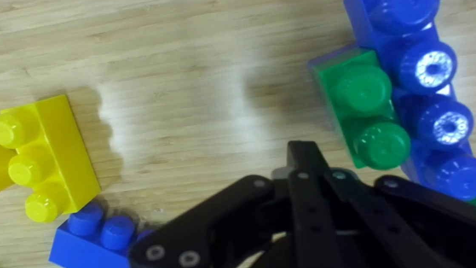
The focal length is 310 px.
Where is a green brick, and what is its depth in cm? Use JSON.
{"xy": [353, 81], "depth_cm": 15.9}
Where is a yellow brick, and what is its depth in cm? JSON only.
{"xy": [33, 128], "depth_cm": 24.0}
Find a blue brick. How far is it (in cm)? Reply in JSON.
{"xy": [93, 240], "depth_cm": 28.0}
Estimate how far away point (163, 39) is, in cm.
25.0
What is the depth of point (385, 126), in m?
0.160
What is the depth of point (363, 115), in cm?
16.9
